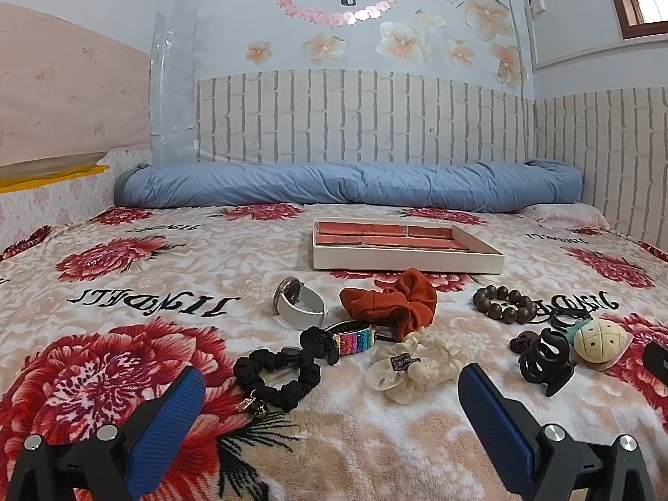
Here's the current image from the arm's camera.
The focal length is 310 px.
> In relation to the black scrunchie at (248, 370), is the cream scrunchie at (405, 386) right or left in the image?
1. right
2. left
1
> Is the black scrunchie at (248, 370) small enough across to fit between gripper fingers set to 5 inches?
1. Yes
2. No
1
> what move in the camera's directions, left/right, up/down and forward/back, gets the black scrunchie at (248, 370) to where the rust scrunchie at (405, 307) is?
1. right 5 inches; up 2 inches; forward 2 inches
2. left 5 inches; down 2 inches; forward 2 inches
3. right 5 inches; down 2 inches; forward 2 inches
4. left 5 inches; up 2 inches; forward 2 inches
1
